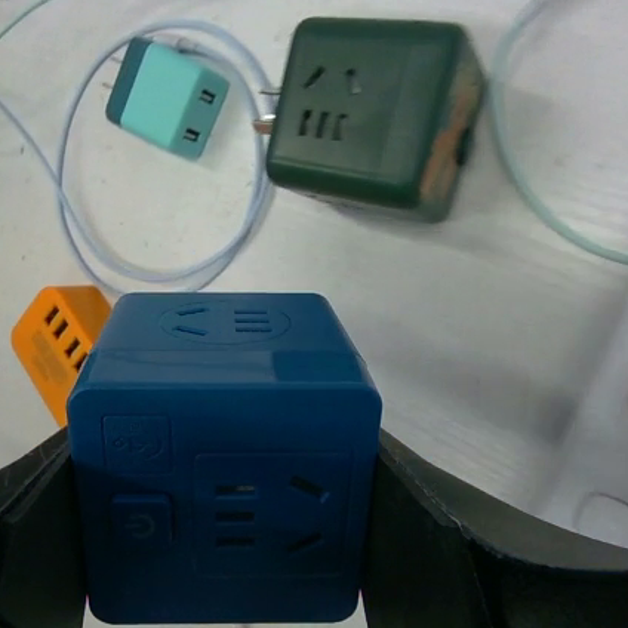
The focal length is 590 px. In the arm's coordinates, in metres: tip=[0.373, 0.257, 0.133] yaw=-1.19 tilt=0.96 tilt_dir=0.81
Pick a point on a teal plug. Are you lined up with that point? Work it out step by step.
Teal plug: pixel (168, 98)
Going straight down, the gripper lands at: (369, 392)
Error right in the image ≈ -0.082 m
Error up in the image ≈ 0.131 m
Image right, in the arm's axes = (cos(yaw), sin(yaw)) = (cos(-1.19), sin(-1.19)) = (0.372, -0.928)
Image up, in the arm's axes = (-sin(yaw), cos(yaw)) = (0.928, 0.372)
Move = error right · image right + error up · image up = -0.082 · (0.372, -0.928) + 0.131 · (0.928, 0.372) = (0.091, 0.125) m
Target = tip + move = (0.373, 0.257) + (0.091, 0.125) = (0.464, 0.382) m
Length of the move = √(0.091² + 0.125²) = 0.155 m
Lined up (within 0.02 m)? 0.155 ≥ 0.02, so no
